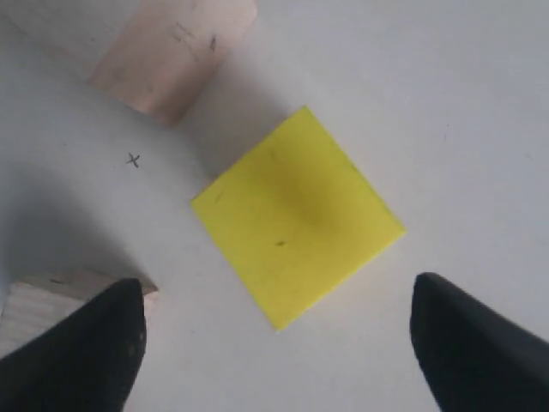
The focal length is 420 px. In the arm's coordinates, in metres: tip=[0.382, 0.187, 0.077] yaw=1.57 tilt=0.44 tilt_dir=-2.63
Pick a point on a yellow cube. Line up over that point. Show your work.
Yellow cube: at (296, 219)
Where the gripper would land: (299, 283)
Offset right in the picture ≈ -0.002 m
Offset up in the picture ≈ 0.023 m
Picture right, in the arm's axes = (cos(yaw), sin(yaw)) = (cos(1.57), sin(1.57)) = (0.001, 1.000)
Picture up, in the arm's axes = (-sin(yaw), cos(yaw)) = (-1.000, 0.001)
Move = offset right × picture right + offset up × picture up = -0.002 × (0.001, 1.000) + 0.023 × (-1.000, 0.001) = (-0.023, -0.002) m
Goal = tip + move = (0.382, 0.187) + (-0.023, -0.002) = (0.359, 0.185) m
Distance to move = √((-0.023)² + (-0.002)²) = 0.023 m
Already lined up (within 0.02 m)? 0.023 ≥ 0.02, so no
